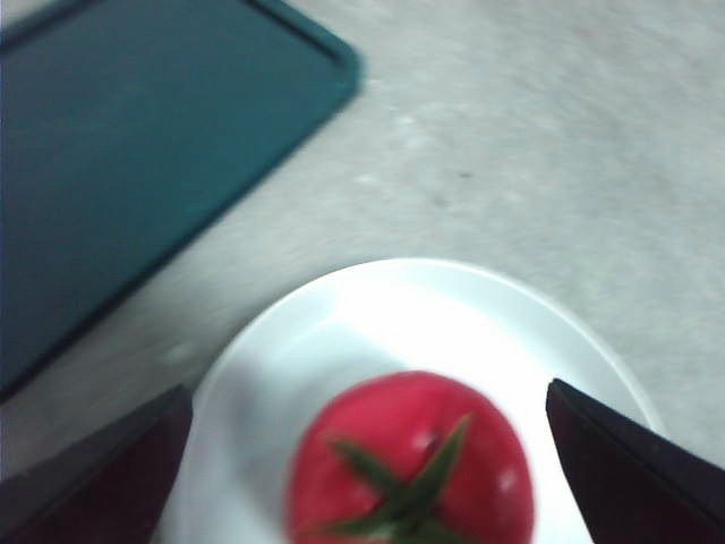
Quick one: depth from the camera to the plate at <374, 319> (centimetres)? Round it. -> 23
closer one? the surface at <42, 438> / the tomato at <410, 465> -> tomato at <410, 465>
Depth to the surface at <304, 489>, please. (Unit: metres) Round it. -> 0.16
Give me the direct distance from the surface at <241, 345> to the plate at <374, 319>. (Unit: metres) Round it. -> 0.06
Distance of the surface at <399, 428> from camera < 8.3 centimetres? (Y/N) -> N.
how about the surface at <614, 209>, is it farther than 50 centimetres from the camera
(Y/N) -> N.
